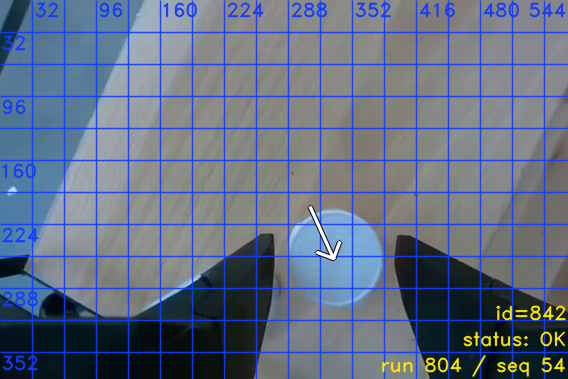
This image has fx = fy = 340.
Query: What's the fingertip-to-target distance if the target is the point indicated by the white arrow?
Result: 18 millimetres
